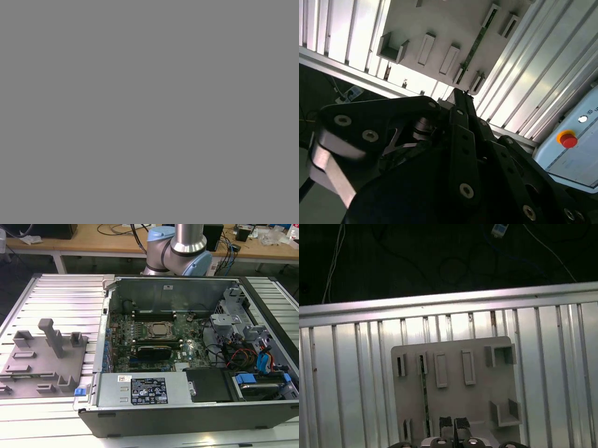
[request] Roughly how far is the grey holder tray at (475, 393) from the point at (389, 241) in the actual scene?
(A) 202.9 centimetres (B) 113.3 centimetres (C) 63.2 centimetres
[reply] B
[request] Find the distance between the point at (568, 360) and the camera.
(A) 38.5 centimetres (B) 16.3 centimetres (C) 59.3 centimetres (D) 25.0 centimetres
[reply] A
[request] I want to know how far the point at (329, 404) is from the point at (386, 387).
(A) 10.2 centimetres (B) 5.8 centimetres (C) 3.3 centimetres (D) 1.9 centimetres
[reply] A
